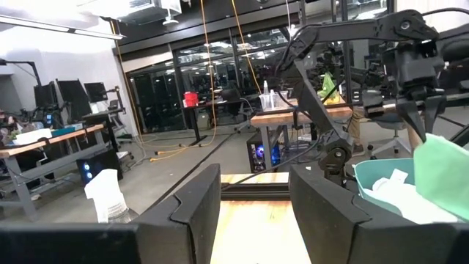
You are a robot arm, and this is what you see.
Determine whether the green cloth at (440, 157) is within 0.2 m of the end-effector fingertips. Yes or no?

no

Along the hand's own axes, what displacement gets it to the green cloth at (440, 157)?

right 0.334 m; down 0.116 m; forward 0.263 m

